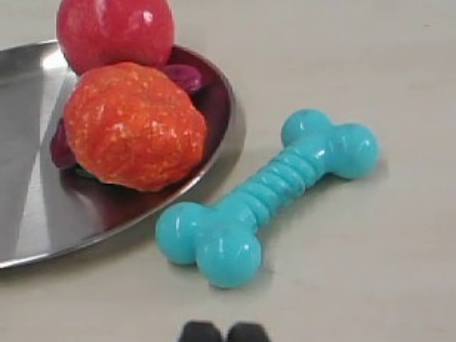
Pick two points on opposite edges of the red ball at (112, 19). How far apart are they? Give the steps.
True span ≈ 7.9 cm
Edges: (56, 25), (171, 13)
Apparent span = √((171 − 56)² + (25 − 13)²) = 116 px
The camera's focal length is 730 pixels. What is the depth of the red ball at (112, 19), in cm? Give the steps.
Distance = focal length × true span ÷ apparent span = 730 × 7.9 ÷ 116 = 49.7 cm
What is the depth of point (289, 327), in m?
0.333
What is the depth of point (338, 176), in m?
0.415
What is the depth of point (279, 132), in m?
0.463
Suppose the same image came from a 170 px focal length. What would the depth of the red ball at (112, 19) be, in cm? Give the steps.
Distance = focal length × true span ÷ apparent span = 170 × 7.9 ÷ 116 = 11.6 cm
